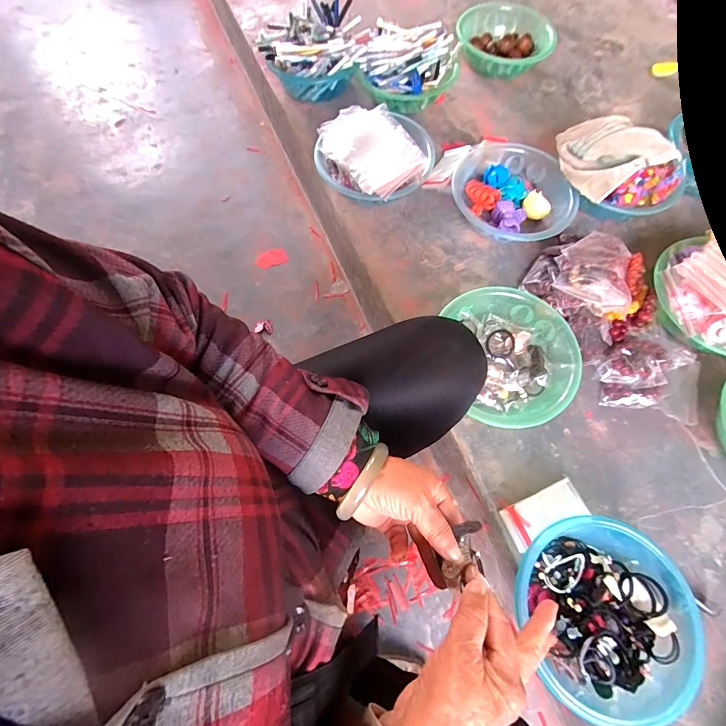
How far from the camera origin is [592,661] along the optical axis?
478 millimetres

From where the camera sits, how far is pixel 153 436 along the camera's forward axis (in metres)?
0.200

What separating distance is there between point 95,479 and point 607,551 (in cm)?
65.2

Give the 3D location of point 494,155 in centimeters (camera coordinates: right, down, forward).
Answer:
(27.3, -43.3, 79.1)

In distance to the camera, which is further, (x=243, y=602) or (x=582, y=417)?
(x=582, y=417)

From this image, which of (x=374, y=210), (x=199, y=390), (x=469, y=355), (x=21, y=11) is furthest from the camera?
(x=21, y=11)

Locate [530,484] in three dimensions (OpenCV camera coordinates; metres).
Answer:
(0.266, 0.192, 0.601)

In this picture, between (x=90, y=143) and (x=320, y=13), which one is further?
(x=90, y=143)

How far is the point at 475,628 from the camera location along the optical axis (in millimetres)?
266

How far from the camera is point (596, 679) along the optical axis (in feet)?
1.547

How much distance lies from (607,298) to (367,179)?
0.459m

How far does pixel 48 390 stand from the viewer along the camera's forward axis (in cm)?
15.8

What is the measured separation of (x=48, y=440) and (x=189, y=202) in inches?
41.85

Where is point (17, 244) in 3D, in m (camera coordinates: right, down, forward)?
(-0.146, -0.050, 0.160)

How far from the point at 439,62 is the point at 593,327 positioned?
0.640 m

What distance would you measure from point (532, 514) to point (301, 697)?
44.8cm

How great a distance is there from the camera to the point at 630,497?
1.963 ft

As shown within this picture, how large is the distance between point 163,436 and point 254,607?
100 millimetres

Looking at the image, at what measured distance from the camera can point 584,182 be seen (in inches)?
27.86

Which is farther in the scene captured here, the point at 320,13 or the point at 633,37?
the point at 633,37

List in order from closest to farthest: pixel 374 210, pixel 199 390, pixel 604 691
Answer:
pixel 199 390
pixel 604 691
pixel 374 210

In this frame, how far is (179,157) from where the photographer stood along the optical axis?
1.102 meters

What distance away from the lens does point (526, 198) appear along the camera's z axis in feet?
2.456
